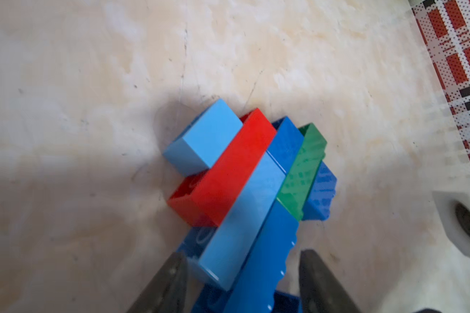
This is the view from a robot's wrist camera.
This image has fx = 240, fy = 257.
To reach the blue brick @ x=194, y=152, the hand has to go left.
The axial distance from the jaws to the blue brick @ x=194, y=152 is 34 mm.
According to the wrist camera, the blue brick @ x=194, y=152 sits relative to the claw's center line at 27 mm up.
